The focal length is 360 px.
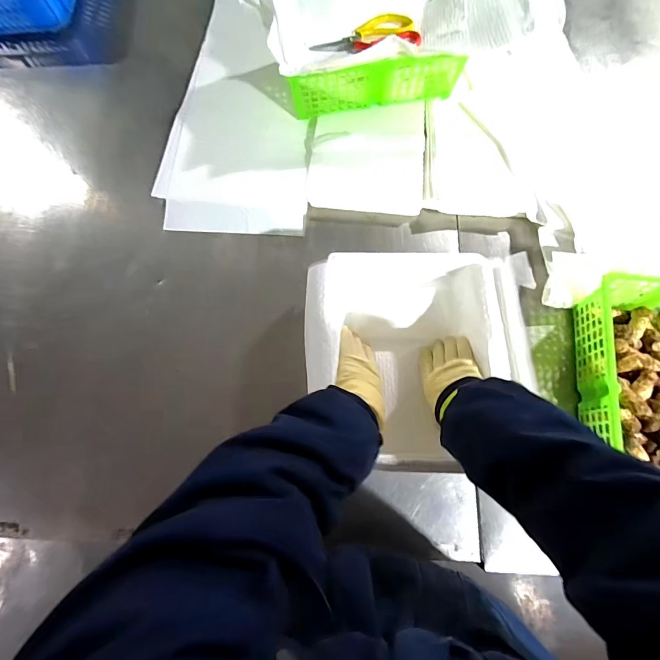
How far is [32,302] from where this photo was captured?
65.0 cm

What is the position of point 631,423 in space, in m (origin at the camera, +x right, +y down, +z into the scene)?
(0.412, 0.128, 0.494)

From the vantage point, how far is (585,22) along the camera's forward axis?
804 mm

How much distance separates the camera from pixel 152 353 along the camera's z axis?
25.17 inches

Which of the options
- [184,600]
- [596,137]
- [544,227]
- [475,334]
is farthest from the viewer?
[596,137]

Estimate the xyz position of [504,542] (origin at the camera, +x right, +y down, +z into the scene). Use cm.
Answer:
(25.2, 30.8, 52.4)

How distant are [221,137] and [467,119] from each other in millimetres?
486

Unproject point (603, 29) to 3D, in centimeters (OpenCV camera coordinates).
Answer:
(60.0, -66.0, 79.7)

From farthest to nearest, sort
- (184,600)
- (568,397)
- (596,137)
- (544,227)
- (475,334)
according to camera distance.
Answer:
(596,137) > (544,227) > (568,397) > (475,334) > (184,600)

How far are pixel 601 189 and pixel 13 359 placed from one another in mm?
1110

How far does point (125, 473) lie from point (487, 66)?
3.326 ft

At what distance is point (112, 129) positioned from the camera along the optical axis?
2.484 feet

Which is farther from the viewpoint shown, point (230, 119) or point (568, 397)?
point (230, 119)

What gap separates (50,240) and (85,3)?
24.14 inches

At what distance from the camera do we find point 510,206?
0.661 m

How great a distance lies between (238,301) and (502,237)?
0.493 metres

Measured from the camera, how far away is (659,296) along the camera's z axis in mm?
551

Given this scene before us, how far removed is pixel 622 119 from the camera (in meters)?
0.714

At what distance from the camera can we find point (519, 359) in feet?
1.519

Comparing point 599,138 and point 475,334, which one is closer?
point 475,334

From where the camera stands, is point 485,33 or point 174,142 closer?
point 485,33

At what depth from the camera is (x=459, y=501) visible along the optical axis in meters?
0.540

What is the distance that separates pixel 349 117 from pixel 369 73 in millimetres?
82
